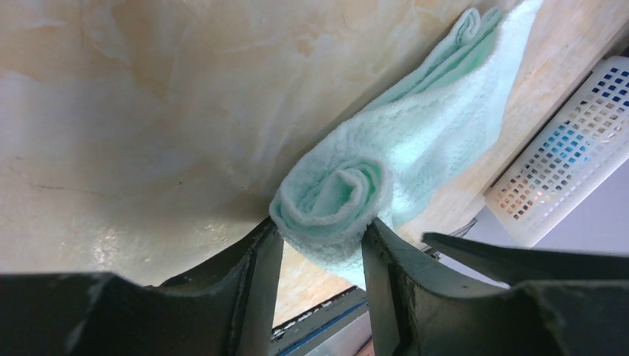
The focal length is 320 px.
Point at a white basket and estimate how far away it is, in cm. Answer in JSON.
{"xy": [577, 151], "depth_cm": 46.6}
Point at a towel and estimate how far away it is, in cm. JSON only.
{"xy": [372, 173], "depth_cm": 13.7}
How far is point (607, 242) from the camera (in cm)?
63.7
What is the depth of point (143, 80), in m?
0.073
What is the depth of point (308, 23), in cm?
9.2
